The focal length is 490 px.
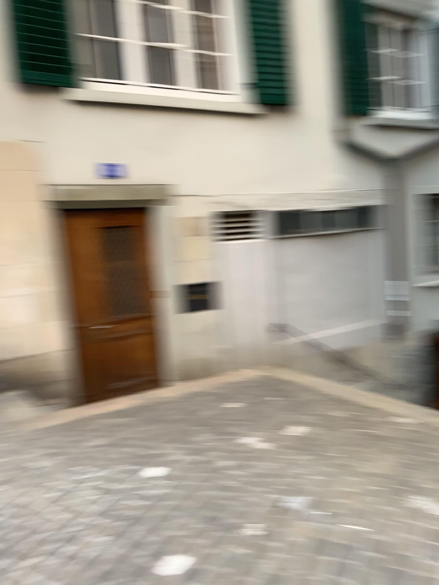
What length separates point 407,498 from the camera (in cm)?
233

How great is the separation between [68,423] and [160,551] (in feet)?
5.99

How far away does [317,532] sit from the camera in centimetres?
209

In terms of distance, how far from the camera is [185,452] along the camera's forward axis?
2.97 meters

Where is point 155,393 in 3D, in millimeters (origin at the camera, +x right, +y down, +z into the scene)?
(-562, 955, 4359)

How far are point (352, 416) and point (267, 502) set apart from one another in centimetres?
134

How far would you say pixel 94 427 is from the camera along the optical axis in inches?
138

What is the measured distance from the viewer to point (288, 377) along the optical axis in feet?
15.5

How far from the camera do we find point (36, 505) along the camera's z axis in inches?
97.1

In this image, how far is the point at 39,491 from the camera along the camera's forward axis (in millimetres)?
2600

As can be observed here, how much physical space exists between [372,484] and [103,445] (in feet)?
5.50

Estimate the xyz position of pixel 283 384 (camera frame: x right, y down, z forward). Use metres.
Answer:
(0.59, 0.89, 4.46)

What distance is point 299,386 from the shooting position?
4340 millimetres

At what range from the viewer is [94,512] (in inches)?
93.3

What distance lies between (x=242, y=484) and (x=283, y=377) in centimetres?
227

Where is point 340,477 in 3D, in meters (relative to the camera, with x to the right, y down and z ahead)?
(0.64, 1.00, 2.54)
